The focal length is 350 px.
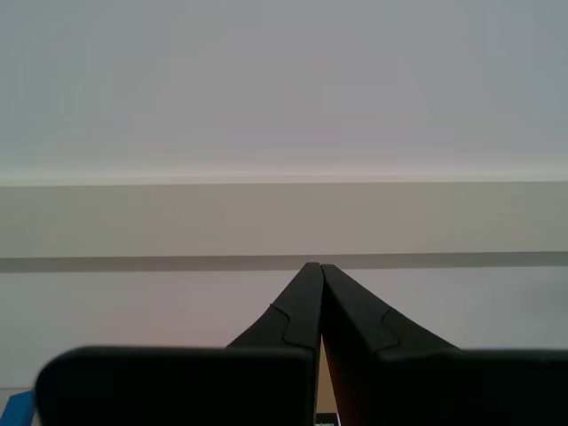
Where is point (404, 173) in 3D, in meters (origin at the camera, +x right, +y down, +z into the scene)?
(0.084, -0.027, 0.245)

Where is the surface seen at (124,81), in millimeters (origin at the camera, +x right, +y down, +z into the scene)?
(-104, -86, 227)

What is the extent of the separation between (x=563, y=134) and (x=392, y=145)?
4.51 inches

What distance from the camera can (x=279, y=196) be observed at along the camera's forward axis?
25.0 cm

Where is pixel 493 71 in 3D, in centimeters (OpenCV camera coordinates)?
(13.5, -9.0, 22.2)

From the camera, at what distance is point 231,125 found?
23.6cm

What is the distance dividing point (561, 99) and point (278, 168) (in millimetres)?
191

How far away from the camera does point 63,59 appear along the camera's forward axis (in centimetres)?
22.3

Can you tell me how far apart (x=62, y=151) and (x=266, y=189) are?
14.4cm

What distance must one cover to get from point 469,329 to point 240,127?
9.62 inches

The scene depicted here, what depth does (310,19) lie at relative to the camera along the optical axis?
0.695ft

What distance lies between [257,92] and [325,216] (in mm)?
97

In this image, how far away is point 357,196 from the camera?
24.8 centimetres

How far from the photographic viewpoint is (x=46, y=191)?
9.81 inches

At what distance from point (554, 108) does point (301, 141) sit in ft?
0.552

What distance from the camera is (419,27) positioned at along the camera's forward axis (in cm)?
21.3

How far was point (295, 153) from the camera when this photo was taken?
0.795ft

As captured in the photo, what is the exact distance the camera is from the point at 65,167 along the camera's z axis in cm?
24.5
